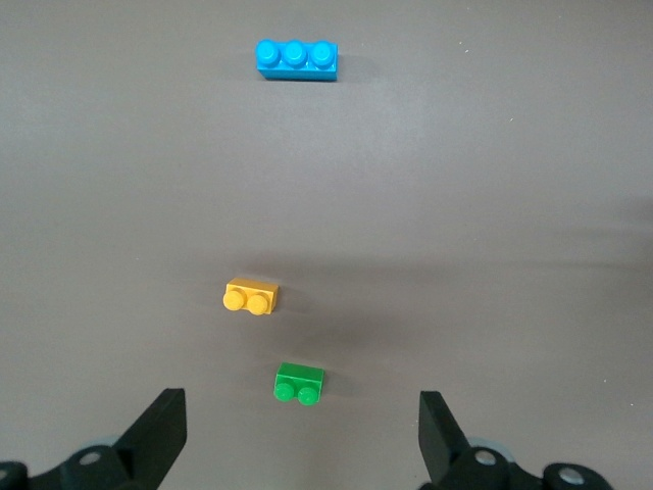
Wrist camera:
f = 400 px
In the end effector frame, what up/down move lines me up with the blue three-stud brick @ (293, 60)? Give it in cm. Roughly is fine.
25 centimeters up
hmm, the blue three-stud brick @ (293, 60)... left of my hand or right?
Left
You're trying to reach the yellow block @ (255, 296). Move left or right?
Left
